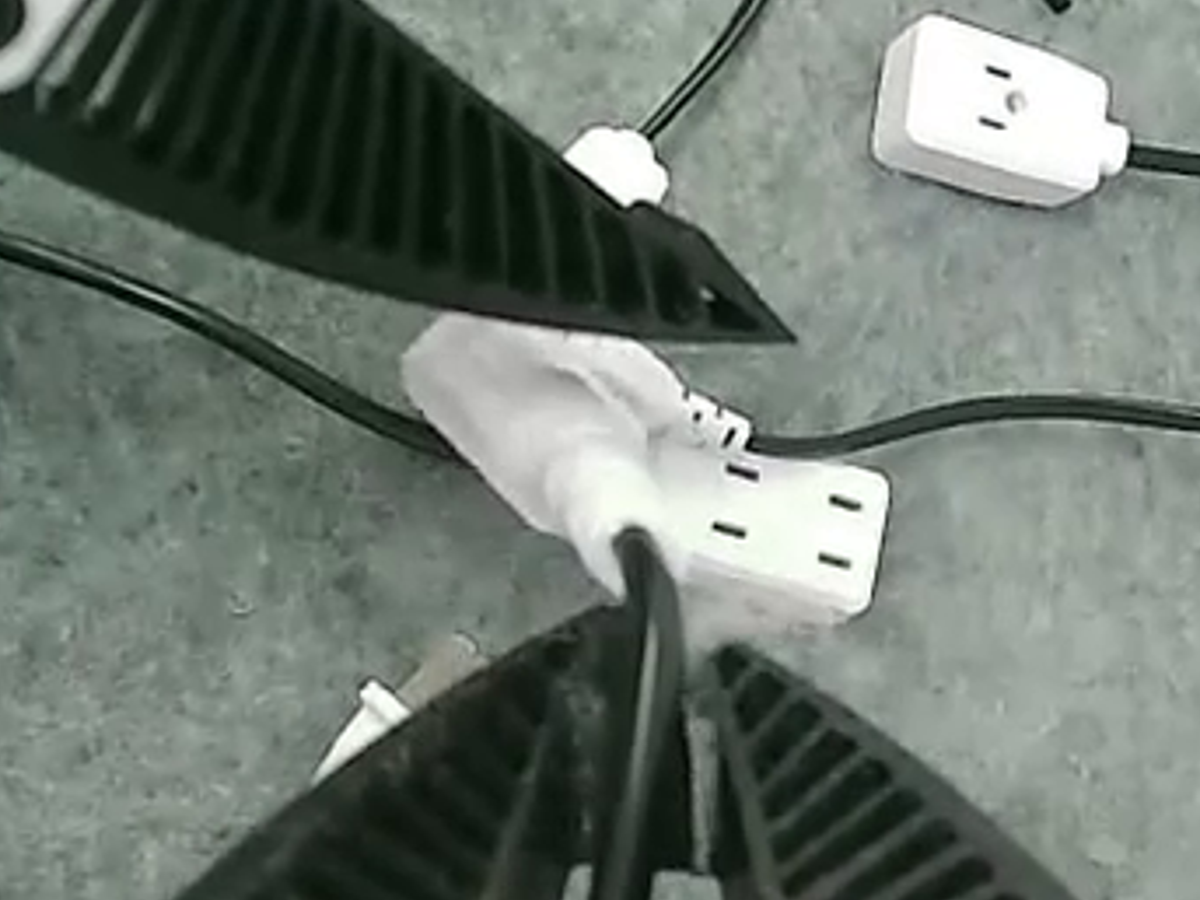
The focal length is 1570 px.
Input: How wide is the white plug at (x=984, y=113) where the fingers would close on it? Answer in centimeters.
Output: 3 cm
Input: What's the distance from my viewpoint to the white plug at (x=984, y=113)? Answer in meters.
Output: 0.34 m
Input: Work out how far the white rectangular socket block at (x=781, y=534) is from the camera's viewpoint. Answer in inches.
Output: 12 in
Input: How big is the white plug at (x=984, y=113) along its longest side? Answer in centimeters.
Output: 6 cm
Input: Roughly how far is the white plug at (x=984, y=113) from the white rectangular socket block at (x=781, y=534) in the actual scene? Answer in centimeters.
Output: 10 cm
